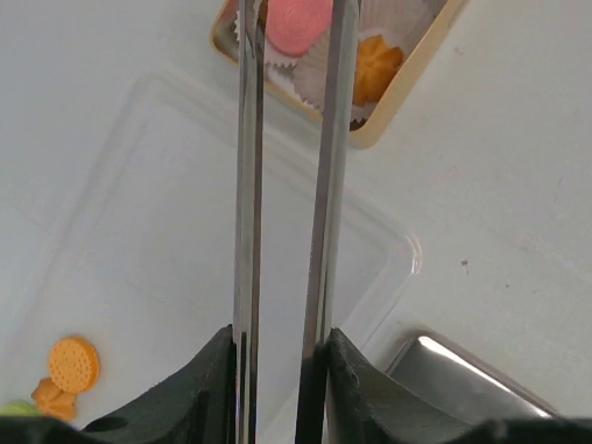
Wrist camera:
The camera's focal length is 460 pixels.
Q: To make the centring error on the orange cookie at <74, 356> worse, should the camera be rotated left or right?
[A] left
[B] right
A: [B]
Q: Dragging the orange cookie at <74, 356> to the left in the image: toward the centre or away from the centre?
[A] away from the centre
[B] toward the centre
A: [A]
